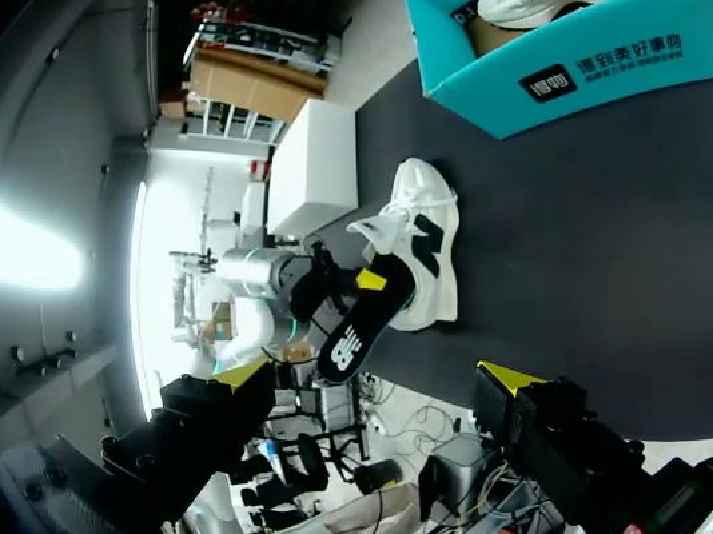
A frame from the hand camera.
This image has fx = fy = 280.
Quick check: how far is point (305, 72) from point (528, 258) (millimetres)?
3607 mm
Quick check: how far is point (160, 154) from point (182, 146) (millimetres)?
438 mm
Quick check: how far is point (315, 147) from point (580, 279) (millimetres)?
614 mm
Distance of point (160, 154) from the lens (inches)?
152.2 in
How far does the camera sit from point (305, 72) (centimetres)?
286.9 cm
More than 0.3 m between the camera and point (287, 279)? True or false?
true
